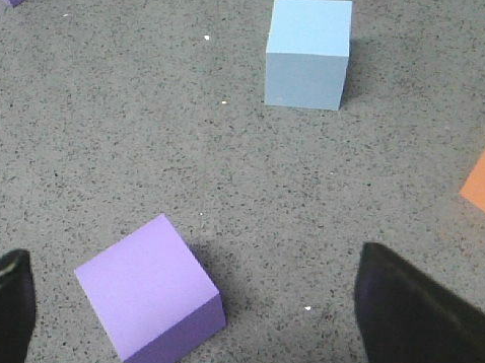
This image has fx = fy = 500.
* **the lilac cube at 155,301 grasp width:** 6.0 centimetres.
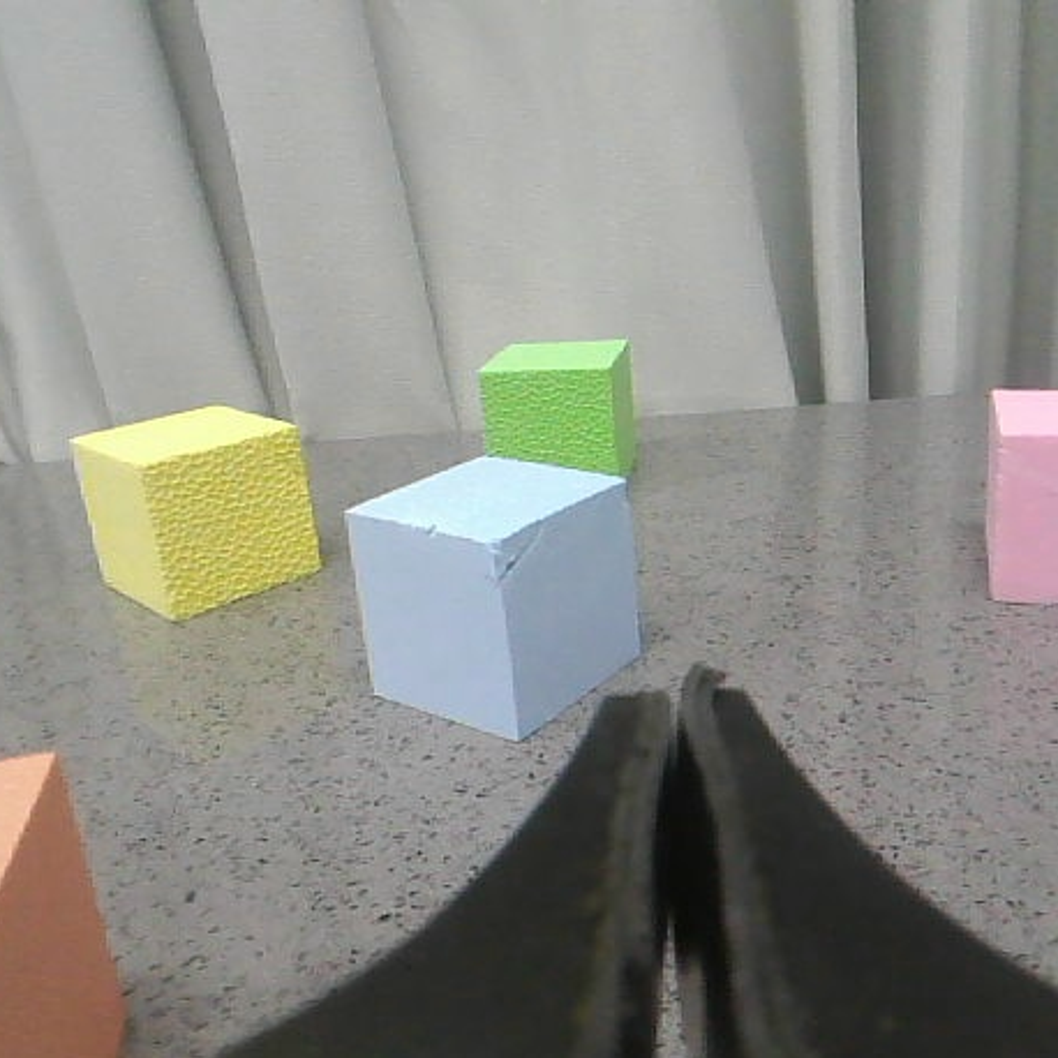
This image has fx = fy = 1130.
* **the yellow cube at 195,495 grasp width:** 8.3 centimetres.
